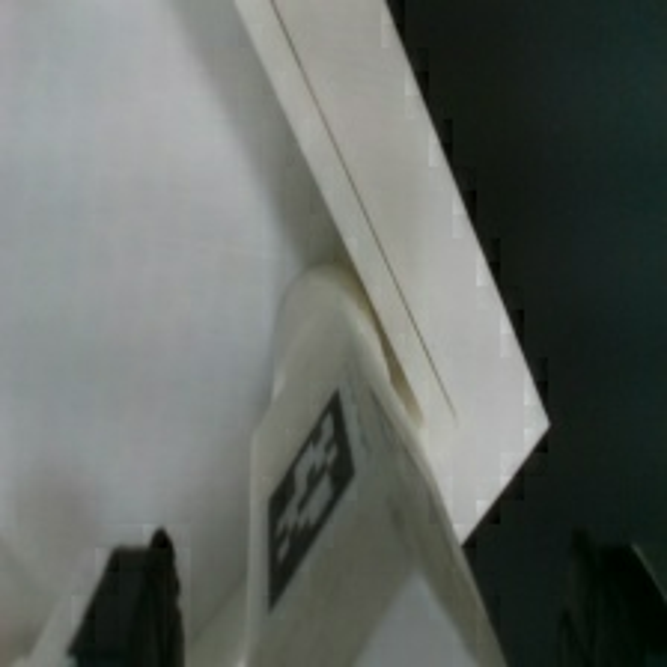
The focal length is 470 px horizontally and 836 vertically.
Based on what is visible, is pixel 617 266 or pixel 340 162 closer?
pixel 340 162

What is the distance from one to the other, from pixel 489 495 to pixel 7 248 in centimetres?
15.0

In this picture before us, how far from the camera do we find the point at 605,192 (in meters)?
0.157

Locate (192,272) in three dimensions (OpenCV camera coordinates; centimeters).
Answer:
(-4.6, -1.0, 14.7)

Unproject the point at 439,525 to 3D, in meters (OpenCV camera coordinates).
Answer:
(0.018, 0.020, 0.085)

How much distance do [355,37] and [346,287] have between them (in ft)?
0.135

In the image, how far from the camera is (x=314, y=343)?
0.384 feet

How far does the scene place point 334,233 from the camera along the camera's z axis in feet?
0.486

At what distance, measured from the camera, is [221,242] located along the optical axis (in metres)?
0.146

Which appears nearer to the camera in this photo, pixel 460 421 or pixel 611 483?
pixel 460 421

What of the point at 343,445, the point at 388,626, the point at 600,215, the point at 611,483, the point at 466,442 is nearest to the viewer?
the point at 388,626

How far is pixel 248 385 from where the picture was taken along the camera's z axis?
15.5cm

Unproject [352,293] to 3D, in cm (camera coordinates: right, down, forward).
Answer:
(0.4, -0.6, 13.6)

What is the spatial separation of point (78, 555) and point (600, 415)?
0.187 metres

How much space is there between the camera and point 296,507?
88 millimetres

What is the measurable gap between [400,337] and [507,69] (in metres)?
0.061

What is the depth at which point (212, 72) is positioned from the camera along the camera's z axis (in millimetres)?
136

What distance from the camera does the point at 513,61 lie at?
146 millimetres

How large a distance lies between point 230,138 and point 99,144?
37 mm

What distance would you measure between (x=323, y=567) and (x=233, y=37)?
0.096 meters

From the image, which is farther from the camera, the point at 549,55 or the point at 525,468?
the point at 525,468

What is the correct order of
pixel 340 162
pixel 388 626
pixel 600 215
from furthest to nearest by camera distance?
1. pixel 600 215
2. pixel 340 162
3. pixel 388 626

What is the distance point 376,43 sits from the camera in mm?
113
